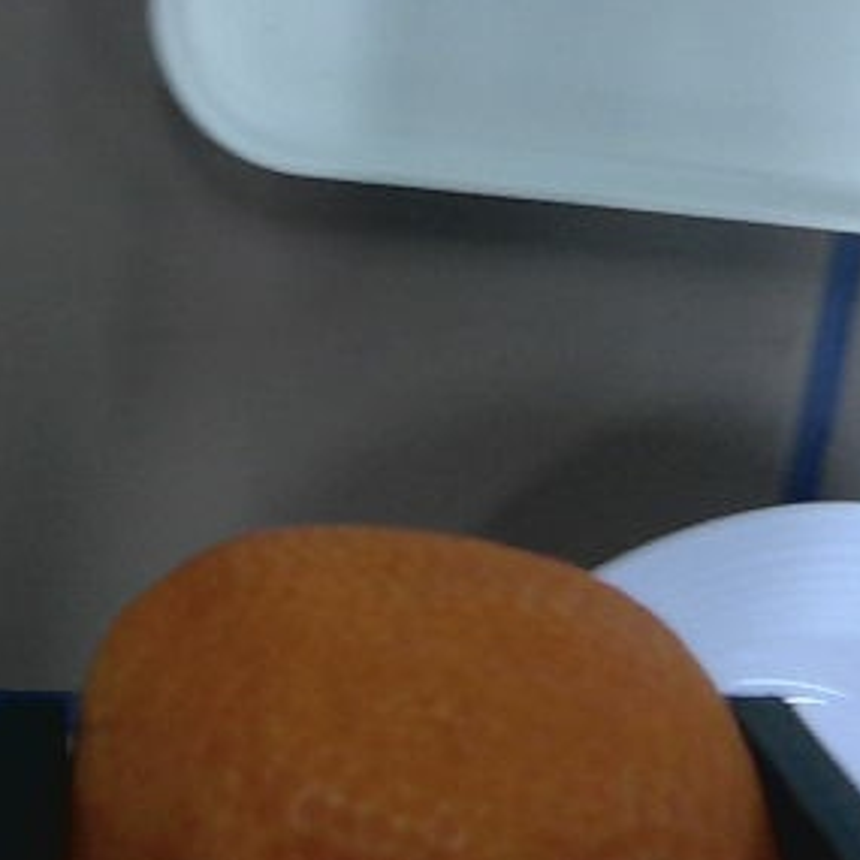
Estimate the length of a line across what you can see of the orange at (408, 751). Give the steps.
True size ~ 6.7 cm
Endpoints: (76, 751), (746, 751)
Size in the image = 746 - 76 = 670 px
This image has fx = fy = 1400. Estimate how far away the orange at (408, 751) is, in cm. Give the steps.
Distance = focal length * true size / size in the image = 1400 * 6.7 / 670 = 14.0 cm
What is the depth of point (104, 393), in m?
0.287
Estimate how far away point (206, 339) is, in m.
0.291
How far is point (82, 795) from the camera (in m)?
0.140
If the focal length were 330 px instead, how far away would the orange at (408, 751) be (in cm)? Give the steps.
Distance = focal length * true size / size in the image = 330 * 6.7 / 670 = 3.3 cm
